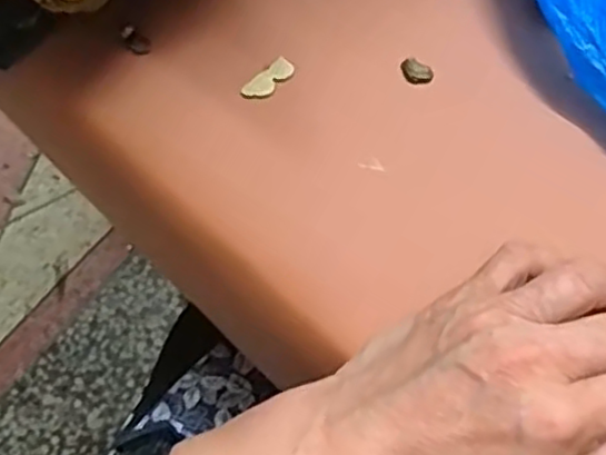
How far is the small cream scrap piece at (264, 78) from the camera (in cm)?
31.9
